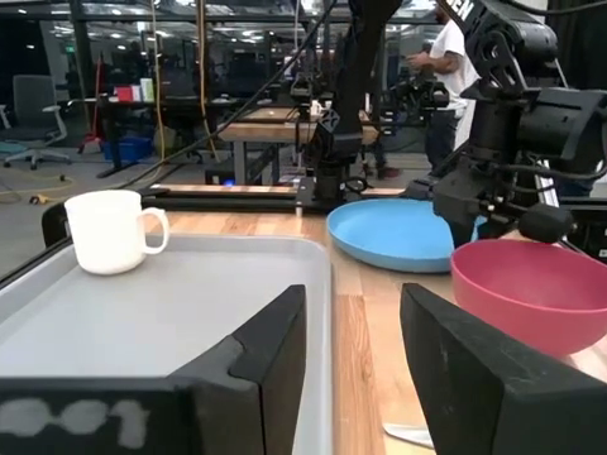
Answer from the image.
### Tell me how far into the scene the point at (266, 322) sits, measured from the camera.
About 0.082 m.

### Report the depth difference of the point at (253, 167) with respect to the point at (133, 235).
About 1.885 m.

### Give me the range from the camera to the point at (46, 42).
4.267 m.

